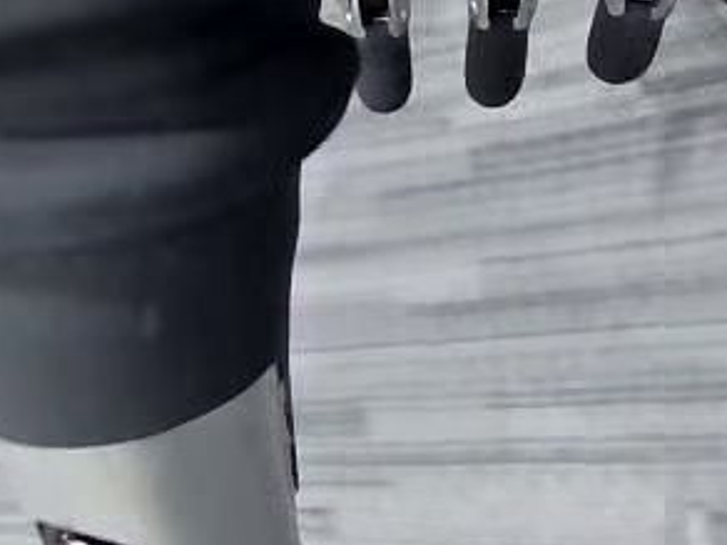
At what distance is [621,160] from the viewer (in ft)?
1.968

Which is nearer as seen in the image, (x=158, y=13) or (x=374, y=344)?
(x=158, y=13)

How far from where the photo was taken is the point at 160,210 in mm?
50

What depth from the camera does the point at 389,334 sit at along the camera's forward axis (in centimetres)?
67.0

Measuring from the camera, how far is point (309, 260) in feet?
2.363

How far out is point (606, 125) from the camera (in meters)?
0.610

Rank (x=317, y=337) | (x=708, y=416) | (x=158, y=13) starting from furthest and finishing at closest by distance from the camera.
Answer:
(x=317, y=337), (x=708, y=416), (x=158, y=13)

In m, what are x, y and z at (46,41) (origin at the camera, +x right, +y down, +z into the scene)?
(-0.019, -0.014, 0.045)

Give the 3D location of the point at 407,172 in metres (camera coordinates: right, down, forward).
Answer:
(0.040, -0.092, 0.687)

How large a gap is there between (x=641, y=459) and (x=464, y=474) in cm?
14.2

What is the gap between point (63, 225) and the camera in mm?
50

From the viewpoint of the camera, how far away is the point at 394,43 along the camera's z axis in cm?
17.9

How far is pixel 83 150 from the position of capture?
0.162 ft

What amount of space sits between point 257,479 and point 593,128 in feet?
1.973

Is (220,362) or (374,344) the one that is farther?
(374,344)

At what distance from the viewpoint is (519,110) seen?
0.647 meters

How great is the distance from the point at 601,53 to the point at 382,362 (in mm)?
524

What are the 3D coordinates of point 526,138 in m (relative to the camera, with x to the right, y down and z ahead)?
(0.140, -0.116, 0.638)

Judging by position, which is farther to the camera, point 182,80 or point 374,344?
point 374,344

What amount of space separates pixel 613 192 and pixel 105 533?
0.589 metres

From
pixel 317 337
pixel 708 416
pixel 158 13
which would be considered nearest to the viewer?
pixel 158 13
